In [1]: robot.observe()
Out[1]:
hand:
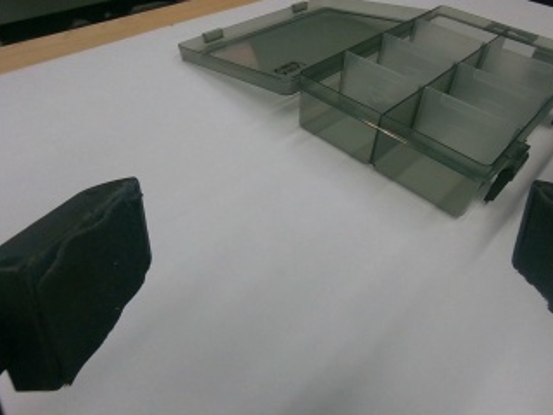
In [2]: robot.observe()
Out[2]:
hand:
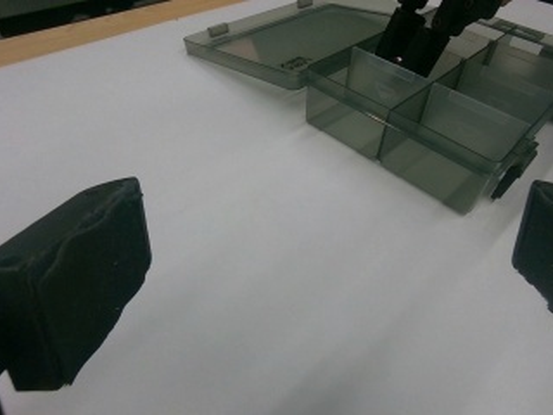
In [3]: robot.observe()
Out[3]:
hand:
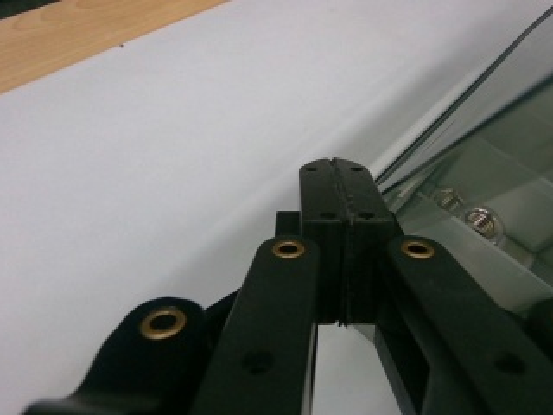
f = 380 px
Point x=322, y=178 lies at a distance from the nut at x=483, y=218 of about 5 inches.
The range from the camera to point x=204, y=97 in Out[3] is 9 inches.
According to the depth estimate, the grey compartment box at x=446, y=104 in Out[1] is 9 inches from the camera.
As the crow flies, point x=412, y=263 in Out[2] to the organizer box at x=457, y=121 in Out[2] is 4 inches.
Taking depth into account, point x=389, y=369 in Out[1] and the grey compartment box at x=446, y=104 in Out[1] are 6 inches apart.
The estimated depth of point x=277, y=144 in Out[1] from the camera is 10 inches.
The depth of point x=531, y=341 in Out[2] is 6 inches.
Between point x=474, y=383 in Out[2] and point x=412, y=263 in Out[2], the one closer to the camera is point x=474, y=383 in Out[2].
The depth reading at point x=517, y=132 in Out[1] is 8 inches.
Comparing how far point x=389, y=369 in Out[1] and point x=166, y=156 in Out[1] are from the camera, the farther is point x=166, y=156 in Out[1].
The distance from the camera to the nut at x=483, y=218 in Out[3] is 7 inches.
